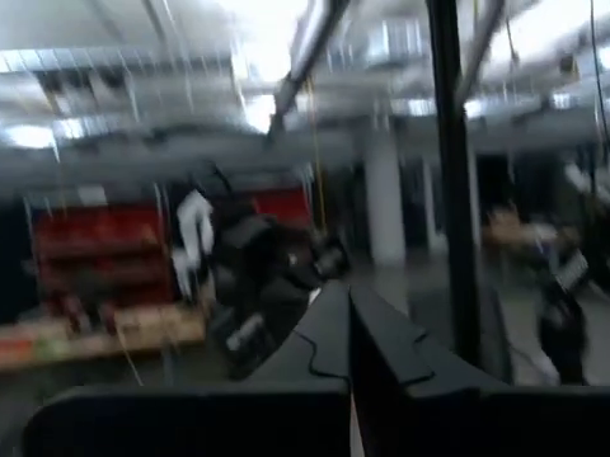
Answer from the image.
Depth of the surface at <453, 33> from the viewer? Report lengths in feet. 1.9 feet
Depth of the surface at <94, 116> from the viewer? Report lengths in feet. 12.4 feet
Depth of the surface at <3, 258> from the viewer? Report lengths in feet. 11.2 feet
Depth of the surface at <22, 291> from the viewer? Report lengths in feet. 11.1 feet
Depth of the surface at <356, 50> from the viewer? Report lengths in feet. 9.6 feet
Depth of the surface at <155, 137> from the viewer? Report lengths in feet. 12.8 feet
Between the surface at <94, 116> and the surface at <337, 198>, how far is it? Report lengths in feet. 7.9 feet
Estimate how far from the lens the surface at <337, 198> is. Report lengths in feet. 14.1 feet
